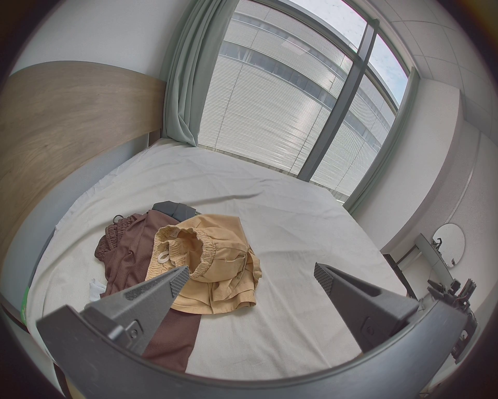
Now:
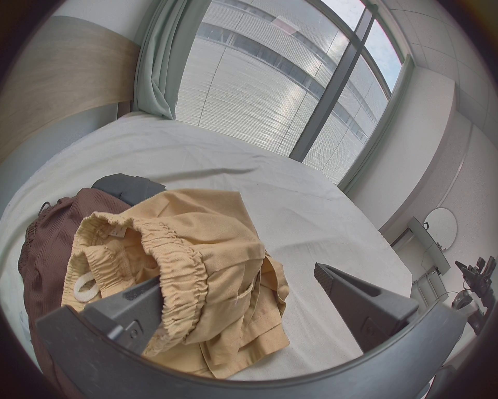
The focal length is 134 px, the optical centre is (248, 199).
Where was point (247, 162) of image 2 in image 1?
[254, 187]
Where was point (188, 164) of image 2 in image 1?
[209, 191]
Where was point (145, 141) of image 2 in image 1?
[178, 171]
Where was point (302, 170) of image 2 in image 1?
[305, 190]
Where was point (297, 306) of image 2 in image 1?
[269, 288]
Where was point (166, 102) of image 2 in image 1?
[191, 133]
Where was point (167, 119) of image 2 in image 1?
[191, 146]
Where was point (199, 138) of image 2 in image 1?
[217, 165]
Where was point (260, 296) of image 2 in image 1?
[244, 273]
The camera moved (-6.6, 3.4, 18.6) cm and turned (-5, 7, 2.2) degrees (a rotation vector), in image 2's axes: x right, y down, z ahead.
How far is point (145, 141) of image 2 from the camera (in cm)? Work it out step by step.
In image 1: (178, 171)
Lens distortion: too large to triangulate
Depth ≈ 42.3 cm
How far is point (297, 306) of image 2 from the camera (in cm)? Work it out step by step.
In image 1: (269, 288)
Lens distortion: too large to triangulate
Depth ≈ 20.5 cm
